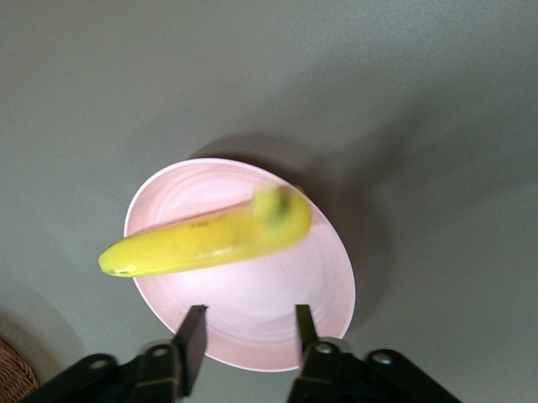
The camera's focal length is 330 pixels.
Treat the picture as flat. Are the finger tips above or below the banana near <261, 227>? Below
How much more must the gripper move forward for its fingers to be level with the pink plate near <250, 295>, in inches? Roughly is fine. 5 inches
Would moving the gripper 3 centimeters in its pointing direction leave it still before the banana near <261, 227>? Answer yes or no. Yes
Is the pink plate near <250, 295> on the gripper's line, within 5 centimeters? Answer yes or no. Yes
